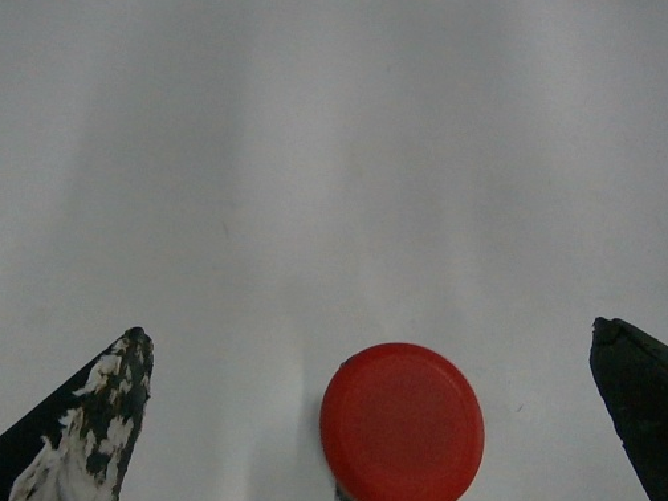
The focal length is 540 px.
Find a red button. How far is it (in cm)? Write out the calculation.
Position in the image: (402, 428)
Edge pixels: (320, 431), (484, 431)
Apparent span = 484 - 320 = 164 px
Physical span ~ 3.9 cm
Distance from the camera = focal length * physical span / apparent span = 540 * 3.9 / 164 = 12.8 cm
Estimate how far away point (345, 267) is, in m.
0.22
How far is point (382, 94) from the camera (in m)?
0.27
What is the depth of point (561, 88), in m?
0.27
